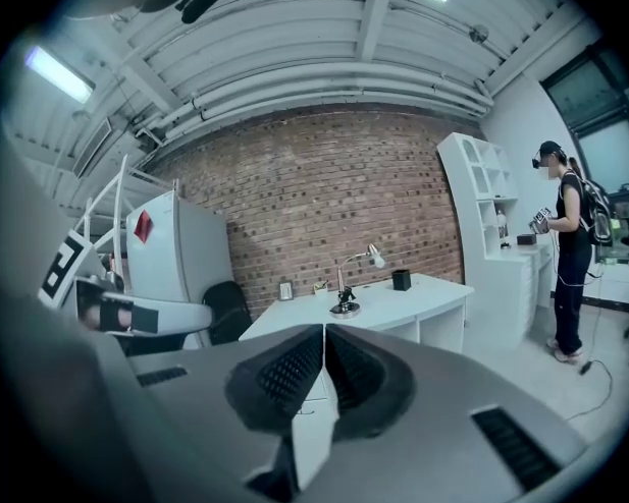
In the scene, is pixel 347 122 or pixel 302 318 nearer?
pixel 302 318

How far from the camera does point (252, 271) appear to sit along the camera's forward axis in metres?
1.227

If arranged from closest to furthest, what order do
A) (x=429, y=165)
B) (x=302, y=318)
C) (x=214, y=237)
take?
(x=302, y=318) → (x=214, y=237) → (x=429, y=165)

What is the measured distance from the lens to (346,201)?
1200 mm

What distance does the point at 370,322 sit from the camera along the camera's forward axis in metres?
0.617

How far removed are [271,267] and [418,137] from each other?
191.9 cm

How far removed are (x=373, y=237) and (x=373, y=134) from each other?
3.273 ft

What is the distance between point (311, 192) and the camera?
1207 millimetres

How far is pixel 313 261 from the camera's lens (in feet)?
3.978

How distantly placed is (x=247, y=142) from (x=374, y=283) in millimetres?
1717

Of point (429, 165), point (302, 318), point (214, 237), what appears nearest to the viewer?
point (302, 318)

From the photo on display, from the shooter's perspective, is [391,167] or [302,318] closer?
[302,318]

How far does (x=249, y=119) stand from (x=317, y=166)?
0.937 m

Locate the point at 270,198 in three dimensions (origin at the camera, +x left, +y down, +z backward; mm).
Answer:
(366, -443, -1216)

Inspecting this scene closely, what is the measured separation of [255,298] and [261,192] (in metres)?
0.892

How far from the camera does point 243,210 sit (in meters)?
1.224

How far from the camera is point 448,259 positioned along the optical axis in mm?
1176

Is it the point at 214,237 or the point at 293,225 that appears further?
the point at 293,225

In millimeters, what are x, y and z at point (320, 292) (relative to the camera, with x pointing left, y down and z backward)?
(-43, 297, -1083)

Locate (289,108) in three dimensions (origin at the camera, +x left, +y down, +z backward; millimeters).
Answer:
(274, -1443, -1206)

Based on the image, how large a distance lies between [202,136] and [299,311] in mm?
1996

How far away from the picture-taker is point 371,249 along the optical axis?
73.4 centimetres

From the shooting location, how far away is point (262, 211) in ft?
4.001
